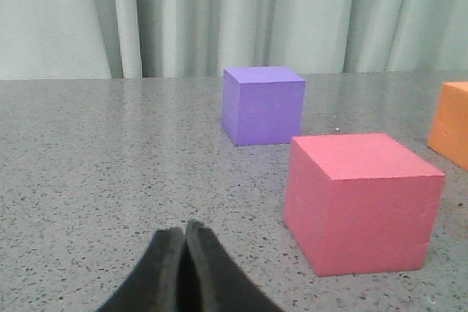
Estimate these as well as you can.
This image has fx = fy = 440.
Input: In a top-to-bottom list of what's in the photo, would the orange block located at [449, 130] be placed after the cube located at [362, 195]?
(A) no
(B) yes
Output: A
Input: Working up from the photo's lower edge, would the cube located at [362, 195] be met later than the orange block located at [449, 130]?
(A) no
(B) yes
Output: A
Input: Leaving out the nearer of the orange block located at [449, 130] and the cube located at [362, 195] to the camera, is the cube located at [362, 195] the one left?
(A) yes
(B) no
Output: B
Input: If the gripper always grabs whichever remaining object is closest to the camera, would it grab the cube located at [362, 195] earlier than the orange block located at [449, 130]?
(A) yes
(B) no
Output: A
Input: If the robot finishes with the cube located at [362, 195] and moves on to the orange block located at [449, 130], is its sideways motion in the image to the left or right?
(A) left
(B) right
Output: B
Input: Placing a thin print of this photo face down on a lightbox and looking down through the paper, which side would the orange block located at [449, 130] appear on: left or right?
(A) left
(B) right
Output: A
